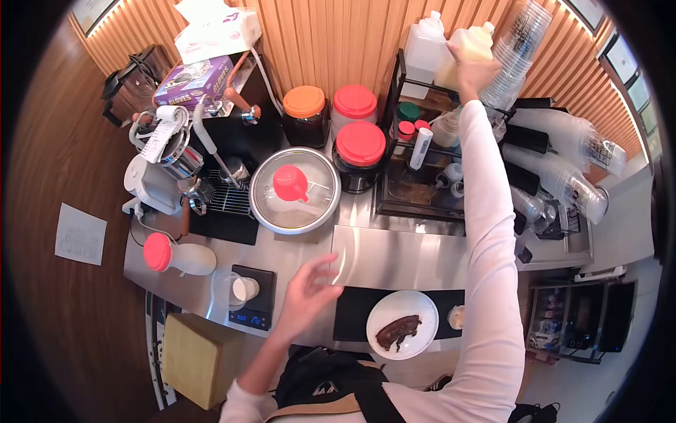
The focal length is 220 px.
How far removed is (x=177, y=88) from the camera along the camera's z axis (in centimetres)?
34.3

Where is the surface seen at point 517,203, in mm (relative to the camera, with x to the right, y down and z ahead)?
(468, -18, 419)

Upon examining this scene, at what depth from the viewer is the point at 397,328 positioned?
527 mm

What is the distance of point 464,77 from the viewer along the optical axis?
0.937 ft

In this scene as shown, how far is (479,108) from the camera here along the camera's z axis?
0.860 feet

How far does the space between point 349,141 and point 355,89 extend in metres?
0.18

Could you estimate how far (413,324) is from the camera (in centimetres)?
53.1

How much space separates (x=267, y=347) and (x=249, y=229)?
0.41 meters

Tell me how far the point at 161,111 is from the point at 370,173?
22.63 inches

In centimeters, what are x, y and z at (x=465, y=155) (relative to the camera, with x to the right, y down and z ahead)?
(20.0, -8.6, 28.9)

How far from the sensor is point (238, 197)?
58.7 centimetres

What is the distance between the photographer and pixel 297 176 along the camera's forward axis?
0.48 m

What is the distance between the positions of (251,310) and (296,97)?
62.1cm

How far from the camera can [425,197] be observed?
25.36 inches

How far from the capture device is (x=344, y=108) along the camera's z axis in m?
0.53

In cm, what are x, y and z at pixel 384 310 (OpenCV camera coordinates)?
(12.7, 27.4, 54.0)

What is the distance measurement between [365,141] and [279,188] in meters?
0.23

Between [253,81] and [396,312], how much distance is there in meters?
0.70
